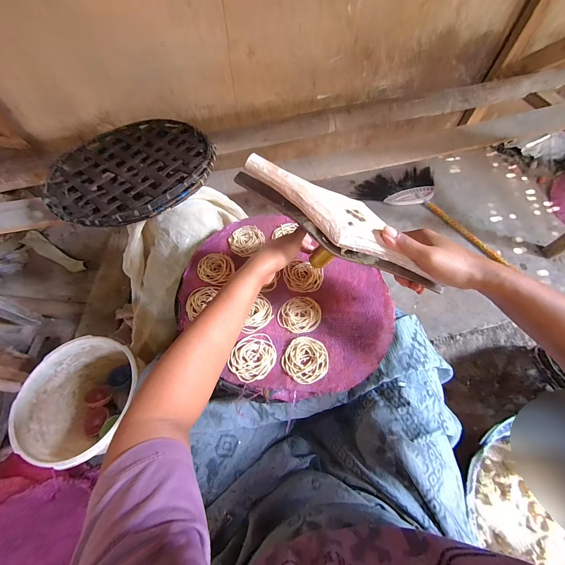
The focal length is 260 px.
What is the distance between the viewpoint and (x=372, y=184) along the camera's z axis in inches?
44.85

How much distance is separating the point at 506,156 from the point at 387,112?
2.696 feet

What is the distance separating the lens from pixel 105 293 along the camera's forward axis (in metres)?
0.883

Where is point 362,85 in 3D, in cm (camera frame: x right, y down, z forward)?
(28.5, -70.0, 93.1)

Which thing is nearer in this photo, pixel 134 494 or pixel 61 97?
pixel 134 494

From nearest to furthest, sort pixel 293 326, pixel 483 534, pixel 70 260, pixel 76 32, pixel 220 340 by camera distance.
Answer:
pixel 220 340 < pixel 293 326 < pixel 483 534 < pixel 76 32 < pixel 70 260

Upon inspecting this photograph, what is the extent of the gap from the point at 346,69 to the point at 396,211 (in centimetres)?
52.6

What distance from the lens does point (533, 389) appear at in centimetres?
74.4

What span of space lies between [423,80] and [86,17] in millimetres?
1070

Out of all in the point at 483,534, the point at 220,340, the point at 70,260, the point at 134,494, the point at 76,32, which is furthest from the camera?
the point at 70,260

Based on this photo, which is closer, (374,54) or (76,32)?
(76,32)

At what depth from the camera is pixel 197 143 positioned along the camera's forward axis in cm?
61.2

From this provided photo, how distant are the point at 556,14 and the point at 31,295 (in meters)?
1.969

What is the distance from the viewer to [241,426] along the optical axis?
1.410 ft

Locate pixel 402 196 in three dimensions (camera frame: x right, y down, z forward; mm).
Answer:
(494, -355, 1081)

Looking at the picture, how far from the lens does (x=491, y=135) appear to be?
2.366ft

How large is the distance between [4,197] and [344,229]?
2.980 feet

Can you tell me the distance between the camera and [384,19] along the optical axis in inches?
31.21

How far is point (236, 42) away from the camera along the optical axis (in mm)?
789

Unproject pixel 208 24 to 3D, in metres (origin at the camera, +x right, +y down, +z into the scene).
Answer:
(-0.210, -0.736, 0.748)

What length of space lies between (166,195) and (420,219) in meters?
0.930

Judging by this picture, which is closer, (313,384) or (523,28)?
(313,384)

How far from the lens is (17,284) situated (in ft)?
3.256
